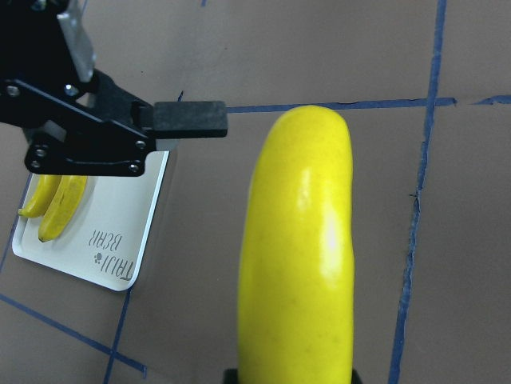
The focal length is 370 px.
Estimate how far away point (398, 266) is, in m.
0.394
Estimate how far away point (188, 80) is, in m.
0.639
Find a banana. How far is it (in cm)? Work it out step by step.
Pixel: (62, 207)
Endpoints: (51, 203), (74, 213)
Span in pixels = √((74 − 51)² + (213 − 203)²) = 25 px
Physical span ≈ 4.5 cm
Depth = focal length × physical span / span in pixels = 370 × 4.5 / 25 = 66.6 cm
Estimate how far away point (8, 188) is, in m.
0.863
